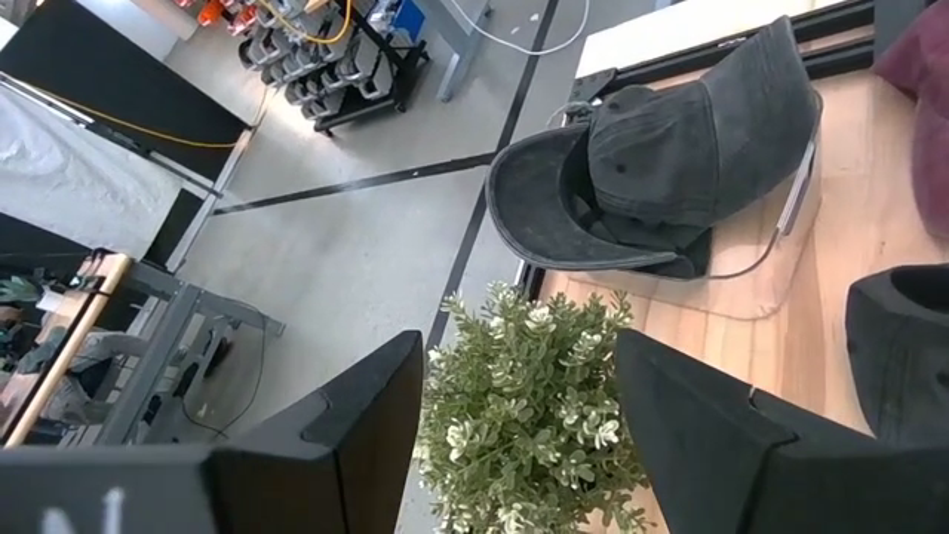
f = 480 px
If a point cloud filter discards everything nearer than a cutoff distance, which of the brim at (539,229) or the potted plant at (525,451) could survive while the other is cut?
1) the brim
2) the potted plant
1
If pixels are streamed from the bottom row upward, does the brim arrive after the potted plant?
1) no
2) yes
2
If the grey hat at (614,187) were moved to the opposite side of the gripper, would it then be to the right of the gripper from the camera's view?
1) yes
2) no
2
Applying a synthetic depth-of-field filter focused right near the lens, which would lose more detail, the potted plant or the grey hat?
1) the grey hat
2) the potted plant
1
